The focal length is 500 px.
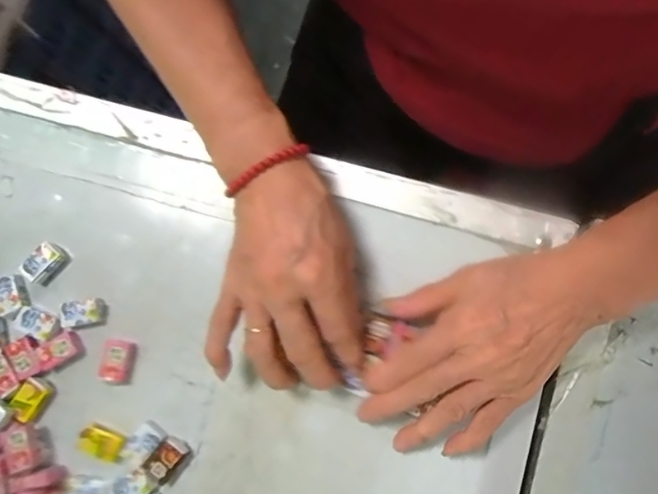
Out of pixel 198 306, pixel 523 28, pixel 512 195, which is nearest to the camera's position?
pixel 523 28

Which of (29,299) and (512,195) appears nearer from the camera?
(29,299)

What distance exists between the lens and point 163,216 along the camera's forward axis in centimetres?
35.1

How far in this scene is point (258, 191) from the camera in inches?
11.62

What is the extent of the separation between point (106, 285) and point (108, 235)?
0.035 m

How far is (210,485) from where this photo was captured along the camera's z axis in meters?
0.326

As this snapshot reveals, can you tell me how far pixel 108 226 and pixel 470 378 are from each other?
26.2cm

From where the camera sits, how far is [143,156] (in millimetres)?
357

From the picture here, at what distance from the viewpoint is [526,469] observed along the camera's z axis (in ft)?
0.997

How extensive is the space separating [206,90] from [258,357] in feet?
0.510

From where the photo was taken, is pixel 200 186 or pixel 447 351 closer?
pixel 447 351

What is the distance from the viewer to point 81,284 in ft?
1.160

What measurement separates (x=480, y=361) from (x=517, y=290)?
1.79 inches

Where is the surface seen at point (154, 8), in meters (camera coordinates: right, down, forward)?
(-0.095, -0.131, 0.282)

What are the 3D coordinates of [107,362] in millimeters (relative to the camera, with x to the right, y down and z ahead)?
(-144, 75, 336)

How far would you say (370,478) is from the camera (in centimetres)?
31.4

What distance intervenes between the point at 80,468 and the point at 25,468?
0.030 m

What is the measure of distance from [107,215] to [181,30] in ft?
0.464

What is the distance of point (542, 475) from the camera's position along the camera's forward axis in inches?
11.90

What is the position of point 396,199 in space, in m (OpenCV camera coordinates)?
(0.046, -0.032, 0.334)

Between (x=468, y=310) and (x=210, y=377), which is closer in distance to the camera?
(x=468, y=310)

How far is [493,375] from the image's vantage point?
277mm

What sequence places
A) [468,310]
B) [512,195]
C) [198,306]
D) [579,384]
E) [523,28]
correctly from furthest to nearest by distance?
[512,195], [198,306], [579,384], [468,310], [523,28]
